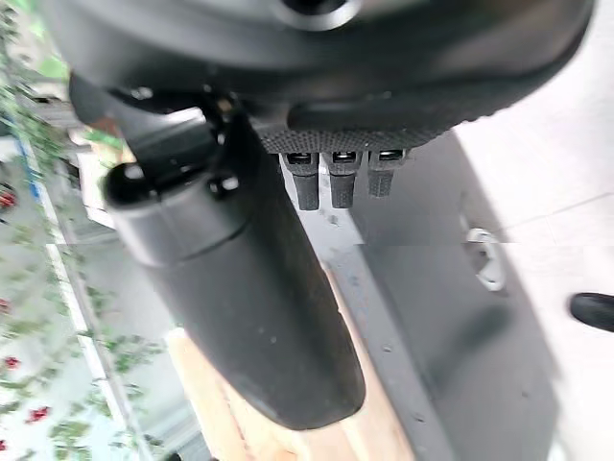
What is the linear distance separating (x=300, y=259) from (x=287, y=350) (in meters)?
0.024

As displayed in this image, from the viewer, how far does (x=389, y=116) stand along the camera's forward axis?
0.184ft

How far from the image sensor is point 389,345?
1.199ft

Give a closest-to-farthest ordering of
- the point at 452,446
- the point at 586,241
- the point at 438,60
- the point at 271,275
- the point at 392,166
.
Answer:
the point at 438,60 < the point at 271,275 < the point at 392,166 < the point at 452,446 < the point at 586,241

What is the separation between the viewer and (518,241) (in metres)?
0.579

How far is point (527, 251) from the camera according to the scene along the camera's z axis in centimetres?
57.4

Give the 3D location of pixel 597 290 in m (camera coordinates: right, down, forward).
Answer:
(0.533, 0.094, 0.519)

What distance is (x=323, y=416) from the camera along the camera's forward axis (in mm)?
94

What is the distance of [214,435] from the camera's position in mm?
615

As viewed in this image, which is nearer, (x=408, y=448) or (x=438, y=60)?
(x=438, y=60)

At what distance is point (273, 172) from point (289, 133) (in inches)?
0.49

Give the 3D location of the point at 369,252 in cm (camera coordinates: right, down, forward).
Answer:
(9.0, 1.8, 40.2)

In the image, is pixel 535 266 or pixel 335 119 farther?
pixel 535 266

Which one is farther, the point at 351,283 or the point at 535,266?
the point at 535,266

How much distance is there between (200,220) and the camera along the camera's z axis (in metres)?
0.052

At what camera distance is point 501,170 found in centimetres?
56.1

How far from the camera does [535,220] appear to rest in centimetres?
55.0

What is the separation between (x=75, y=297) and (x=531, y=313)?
1229 mm

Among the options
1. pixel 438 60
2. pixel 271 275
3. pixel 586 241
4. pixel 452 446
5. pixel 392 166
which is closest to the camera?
pixel 438 60

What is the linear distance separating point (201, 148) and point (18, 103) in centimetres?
136.4

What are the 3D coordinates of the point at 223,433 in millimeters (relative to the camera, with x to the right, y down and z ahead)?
(-179, 422, 623)

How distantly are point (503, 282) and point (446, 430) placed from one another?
376mm

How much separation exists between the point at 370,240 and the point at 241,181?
37.1 centimetres
